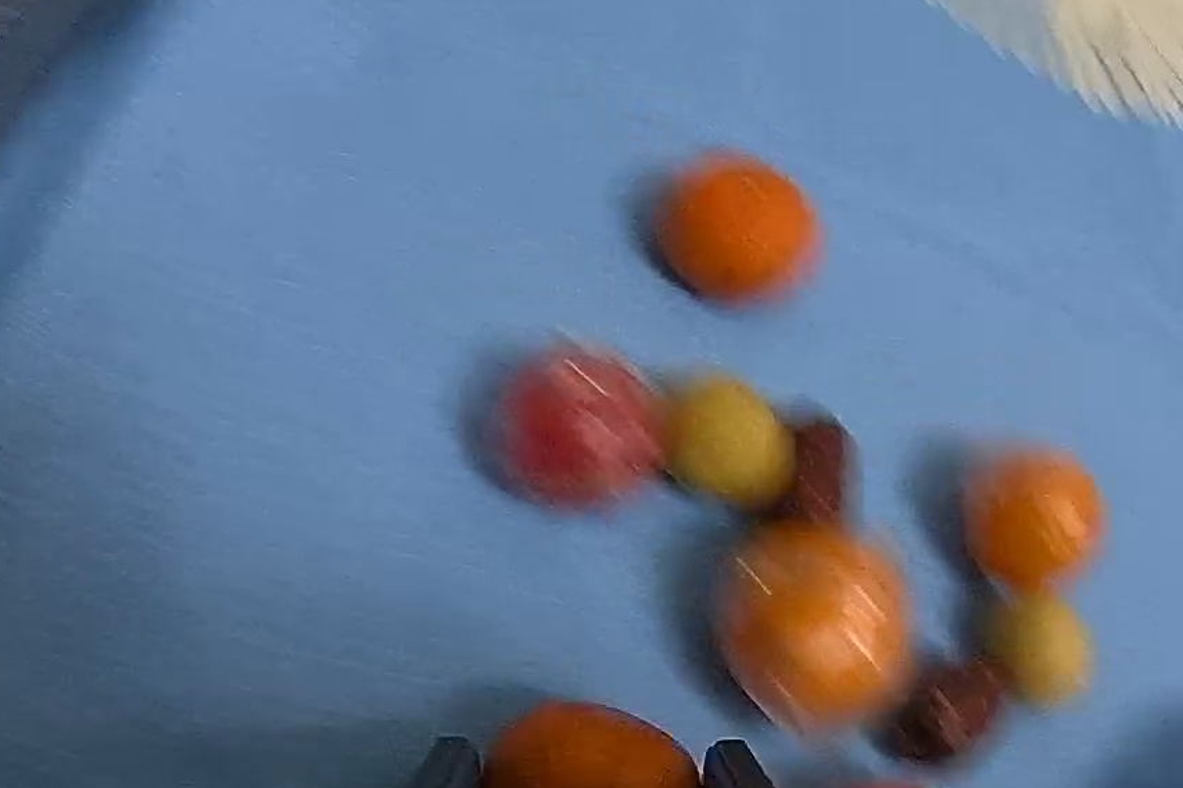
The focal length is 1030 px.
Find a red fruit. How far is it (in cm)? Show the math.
Pixel: (577, 416)
Endpoints: (497, 427), (663, 427)
Size in the image = 663 - 497 = 166 px
True size ≈ 3.2 cm
Distance = focal length × true size / size in the image = 1030 × 3.2 / 166 = 19.9 cm
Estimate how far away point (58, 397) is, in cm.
17.8
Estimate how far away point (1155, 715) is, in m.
0.246
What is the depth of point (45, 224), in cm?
18.3
